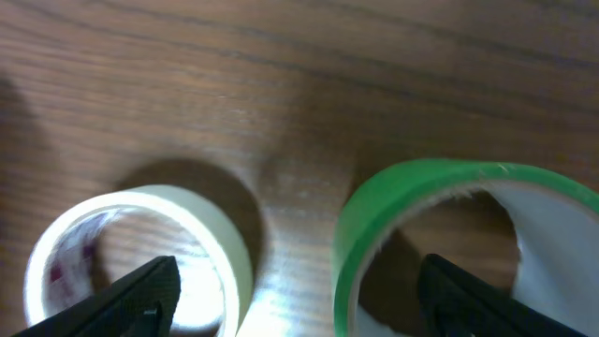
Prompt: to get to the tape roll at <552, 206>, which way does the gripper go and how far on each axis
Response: 7.7 cm right, 2.3 cm up, 0.6 cm forward.

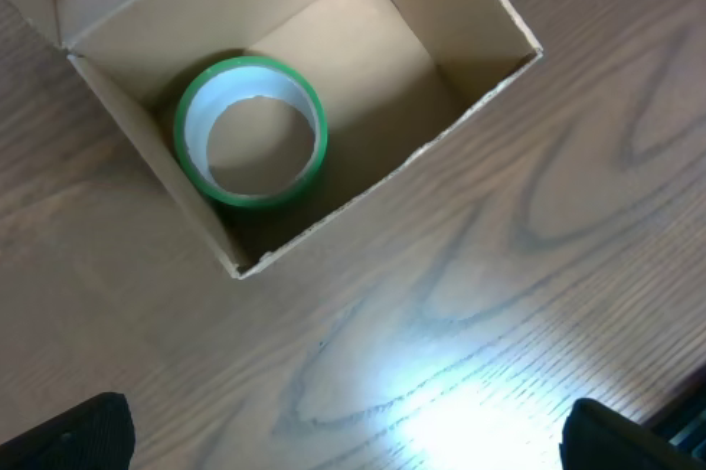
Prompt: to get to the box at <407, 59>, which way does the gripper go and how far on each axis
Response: 4.5 cm right, 5.2 cm up, 28.6 cm forward.

